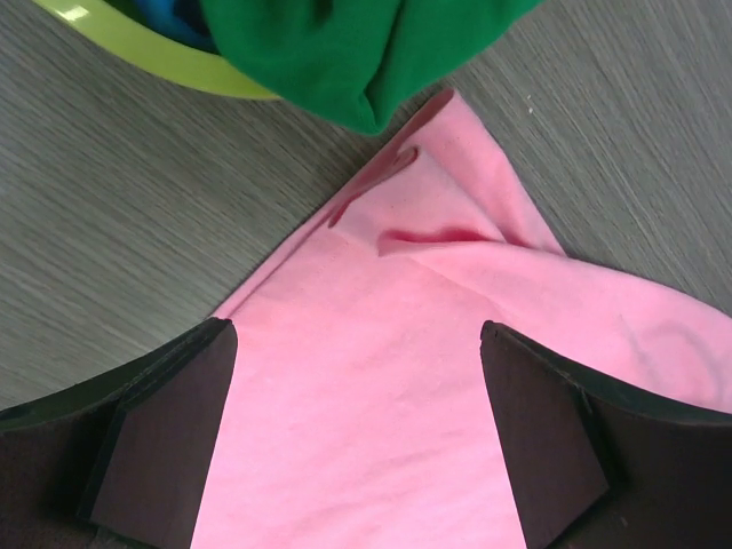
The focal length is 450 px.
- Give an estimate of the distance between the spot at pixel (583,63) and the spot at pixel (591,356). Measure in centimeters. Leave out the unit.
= 17.6
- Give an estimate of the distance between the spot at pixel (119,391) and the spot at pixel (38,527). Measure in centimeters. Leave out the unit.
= 2.6
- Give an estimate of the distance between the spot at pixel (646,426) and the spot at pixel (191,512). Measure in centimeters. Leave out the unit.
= 10.5
